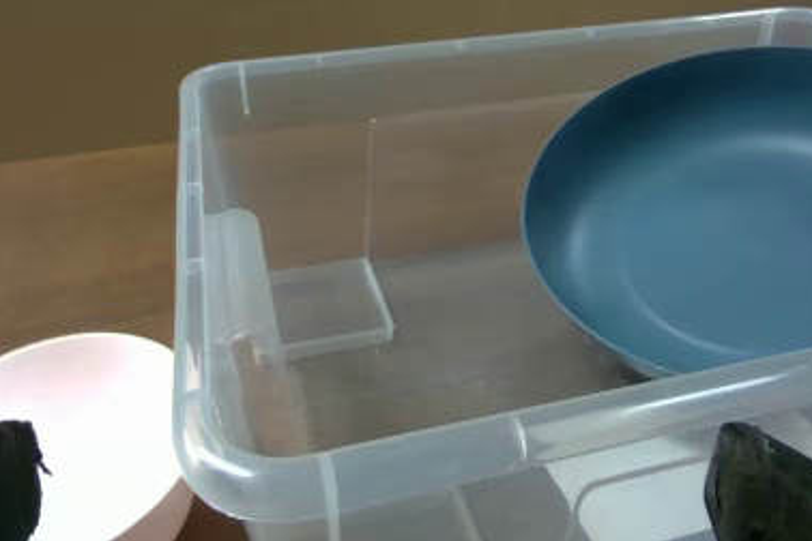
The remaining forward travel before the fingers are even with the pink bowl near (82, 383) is 0.174 metres.
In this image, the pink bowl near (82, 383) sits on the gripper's left.
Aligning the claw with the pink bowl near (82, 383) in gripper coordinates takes 0.132 metres to the left and 0.134 metres down.
